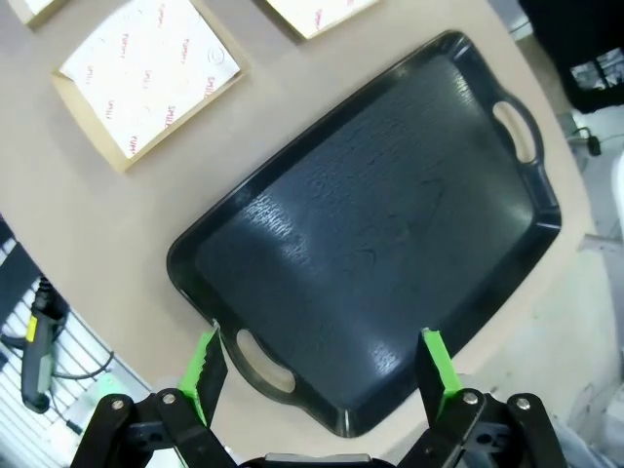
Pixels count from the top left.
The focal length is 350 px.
Operator: Is the spot at pixel column 347, row 38 or is the spot at pixel column 370, row 382 the farther one from the camera?
Robot: The spot at pixel column 370, row 382
Operator: please estimate depth for the spot at pixel column 283, row 42
Robot: 30.2 cm
Operator: what depth is the spot at pixel column 347, row 416 at
Robot: 36.9 cm
Operator: Is the spot at pixel column 544, row 287 more in the foreground than the spot at pixel column 330, row 401?
Robot: No
